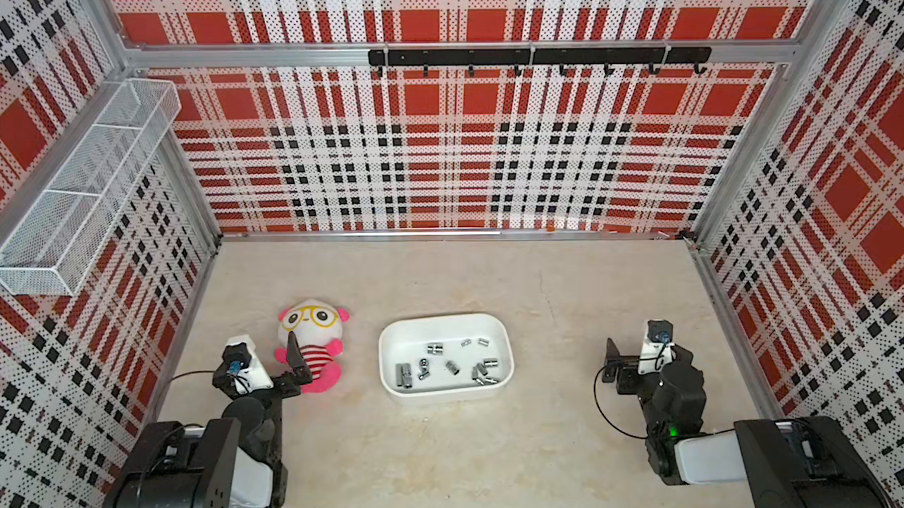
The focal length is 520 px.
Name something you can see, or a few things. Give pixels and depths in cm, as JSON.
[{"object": "white wire mesh basket", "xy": [51, 253], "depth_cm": 69.4}, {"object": "white plastic storage box", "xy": [420, 354], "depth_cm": 101.7}]
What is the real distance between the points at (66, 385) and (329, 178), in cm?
64.1
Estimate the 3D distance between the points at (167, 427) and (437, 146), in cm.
78.1
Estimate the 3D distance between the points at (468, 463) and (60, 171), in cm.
77.2
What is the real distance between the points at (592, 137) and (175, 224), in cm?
92.7
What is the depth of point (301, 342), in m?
0.975
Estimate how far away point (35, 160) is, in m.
0.731
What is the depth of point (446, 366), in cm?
99.9
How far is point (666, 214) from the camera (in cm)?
123.9
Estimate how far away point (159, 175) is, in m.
1.064
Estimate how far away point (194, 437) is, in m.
0.551
